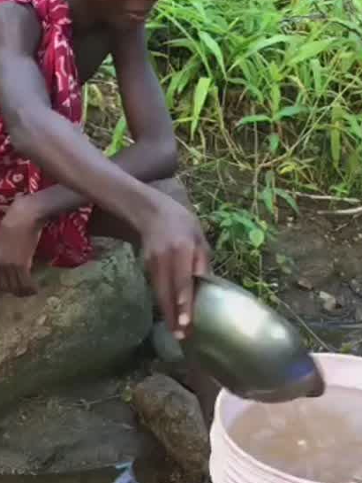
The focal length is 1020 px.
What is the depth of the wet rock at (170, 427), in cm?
237.7
